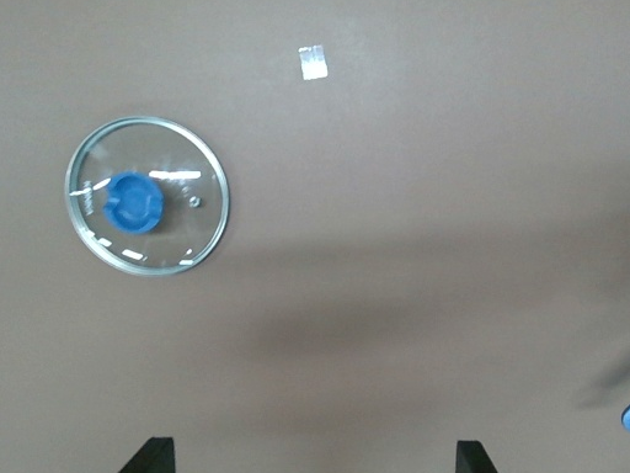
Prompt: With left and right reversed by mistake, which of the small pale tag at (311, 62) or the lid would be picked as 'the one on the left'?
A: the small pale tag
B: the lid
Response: A

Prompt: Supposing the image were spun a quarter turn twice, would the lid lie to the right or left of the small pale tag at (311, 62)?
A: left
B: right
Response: B

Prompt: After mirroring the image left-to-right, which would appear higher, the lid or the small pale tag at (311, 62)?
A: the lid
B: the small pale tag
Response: B

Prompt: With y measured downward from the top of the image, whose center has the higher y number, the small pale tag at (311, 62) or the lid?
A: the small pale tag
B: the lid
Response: B

